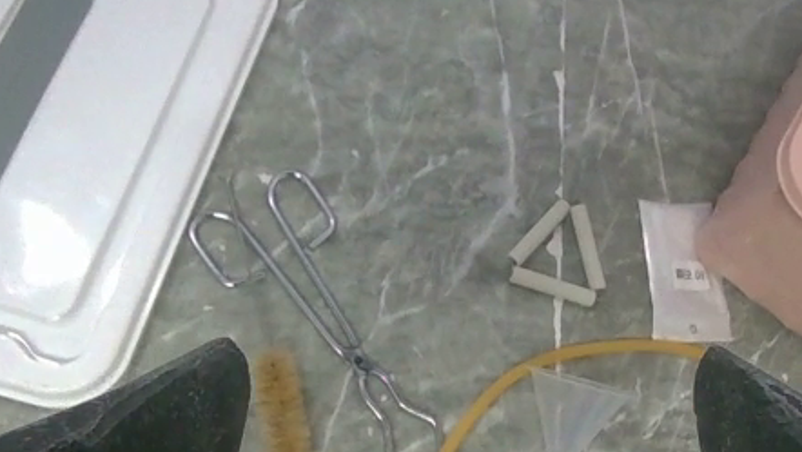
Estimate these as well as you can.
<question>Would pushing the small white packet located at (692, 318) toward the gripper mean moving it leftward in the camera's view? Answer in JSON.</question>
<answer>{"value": "yes"}</answer>
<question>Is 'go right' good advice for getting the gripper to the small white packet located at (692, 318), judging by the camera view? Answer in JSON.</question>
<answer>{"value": "yes"}</answer>
